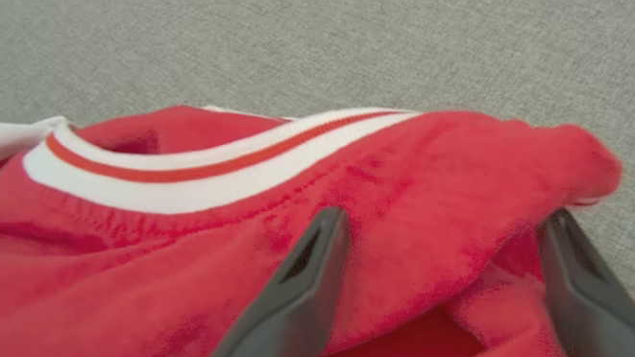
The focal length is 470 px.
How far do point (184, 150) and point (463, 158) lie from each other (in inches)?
3.11

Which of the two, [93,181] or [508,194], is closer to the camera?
[508,194]

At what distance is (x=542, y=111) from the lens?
16.1cm

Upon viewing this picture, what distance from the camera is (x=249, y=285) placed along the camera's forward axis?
110 mm

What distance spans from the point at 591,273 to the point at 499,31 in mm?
140

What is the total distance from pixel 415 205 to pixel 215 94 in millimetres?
141

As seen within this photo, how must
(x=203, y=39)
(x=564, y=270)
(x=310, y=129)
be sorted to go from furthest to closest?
(x=203, y=39) > (x=310, y=129) > (x=564, y=270)

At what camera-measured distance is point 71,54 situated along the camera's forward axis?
27.7 centimetres

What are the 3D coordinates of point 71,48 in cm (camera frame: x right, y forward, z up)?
(-12.7, 28.0, 6.9)

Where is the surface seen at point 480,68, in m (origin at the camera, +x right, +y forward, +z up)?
(0.064, 0.182, 0.044)

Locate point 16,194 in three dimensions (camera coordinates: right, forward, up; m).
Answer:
(-0.082, 0.150, -0.004)

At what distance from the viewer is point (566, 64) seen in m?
0.17

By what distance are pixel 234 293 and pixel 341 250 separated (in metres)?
0.03

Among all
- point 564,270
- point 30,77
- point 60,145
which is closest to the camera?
point 564,270

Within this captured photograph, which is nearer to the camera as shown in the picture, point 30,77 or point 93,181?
point 93,181

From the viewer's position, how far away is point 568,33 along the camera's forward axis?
17.9cm

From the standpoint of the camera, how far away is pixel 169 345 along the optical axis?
4.21 inches

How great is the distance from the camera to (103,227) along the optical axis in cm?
13.6

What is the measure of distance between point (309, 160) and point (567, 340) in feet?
0.24

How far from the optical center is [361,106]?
19.1cm

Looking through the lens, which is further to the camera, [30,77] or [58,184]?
[30,77]

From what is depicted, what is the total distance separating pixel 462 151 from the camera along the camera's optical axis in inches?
4.05

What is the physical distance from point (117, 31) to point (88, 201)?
164 millimetres
